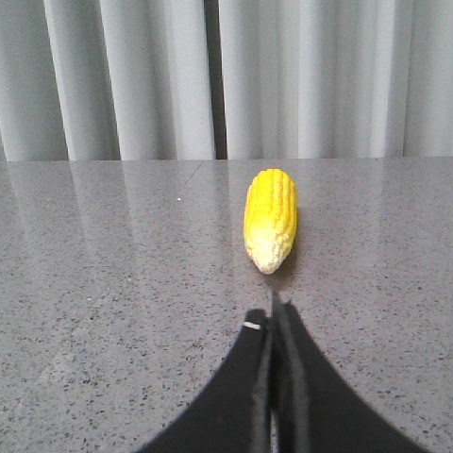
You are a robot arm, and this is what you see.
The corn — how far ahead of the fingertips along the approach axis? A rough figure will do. The corn is 27 cm ahead.
